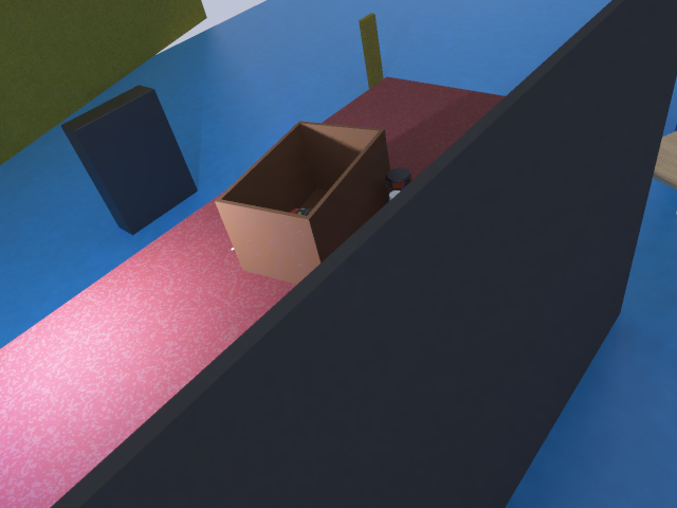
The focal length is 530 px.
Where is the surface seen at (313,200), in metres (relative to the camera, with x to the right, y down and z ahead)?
(-0.072, -0.155, 1.549)

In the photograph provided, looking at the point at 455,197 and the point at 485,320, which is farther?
the point at 485,320

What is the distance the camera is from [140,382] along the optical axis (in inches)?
45.43

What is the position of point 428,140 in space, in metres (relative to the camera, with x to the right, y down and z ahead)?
(0.287, -0.361, 1.690)

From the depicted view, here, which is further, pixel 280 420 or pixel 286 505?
pixel 286 505

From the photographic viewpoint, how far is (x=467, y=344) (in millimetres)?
906

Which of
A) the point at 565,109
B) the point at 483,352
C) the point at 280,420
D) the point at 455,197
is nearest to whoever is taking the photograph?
the point at 280,420

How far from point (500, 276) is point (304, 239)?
43.7 centimetres

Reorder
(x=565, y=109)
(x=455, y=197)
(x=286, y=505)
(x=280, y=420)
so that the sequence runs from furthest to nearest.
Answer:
(x=565, y=109) > (x=455, y=197) > (x=286, y=505) > (x=280, y=420)

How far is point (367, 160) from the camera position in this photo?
1295 mm

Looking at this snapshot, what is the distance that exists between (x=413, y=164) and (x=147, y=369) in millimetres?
934

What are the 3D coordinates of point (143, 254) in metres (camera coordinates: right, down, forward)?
(-0.552, 0.002, 1.507)

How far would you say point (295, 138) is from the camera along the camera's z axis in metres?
1.448

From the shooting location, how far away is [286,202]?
146.8 centimetres

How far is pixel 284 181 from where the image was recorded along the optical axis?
1.440m

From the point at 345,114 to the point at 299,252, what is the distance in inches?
34.91

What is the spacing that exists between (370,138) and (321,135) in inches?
6.03

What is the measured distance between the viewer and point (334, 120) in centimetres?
191.2

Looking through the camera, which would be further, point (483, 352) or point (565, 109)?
point (483, 352)

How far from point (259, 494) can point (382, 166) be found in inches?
37.62

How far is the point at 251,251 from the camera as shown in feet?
4.259

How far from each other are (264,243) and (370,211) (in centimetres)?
29.4

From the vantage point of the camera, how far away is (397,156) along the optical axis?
165.4 cm
